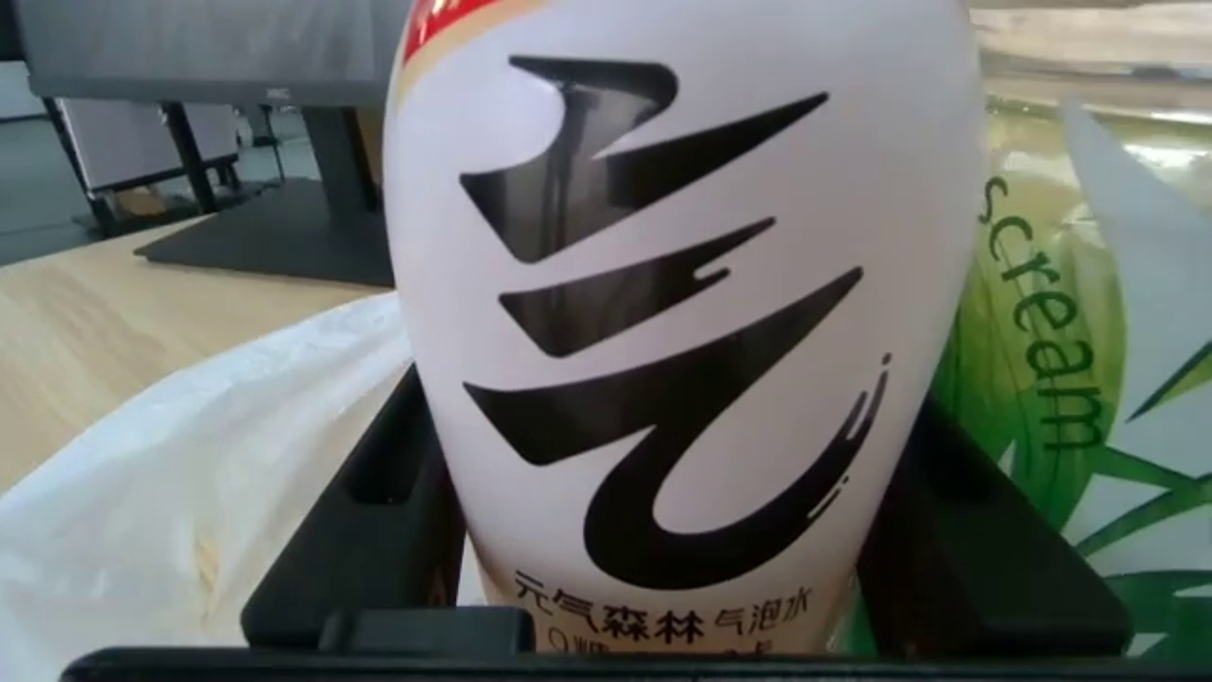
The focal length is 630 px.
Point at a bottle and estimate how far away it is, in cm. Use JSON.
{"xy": [688, 169], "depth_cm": 5.2}
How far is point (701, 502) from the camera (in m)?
0.068
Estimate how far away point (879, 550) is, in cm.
8.8
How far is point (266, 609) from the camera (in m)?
0.066
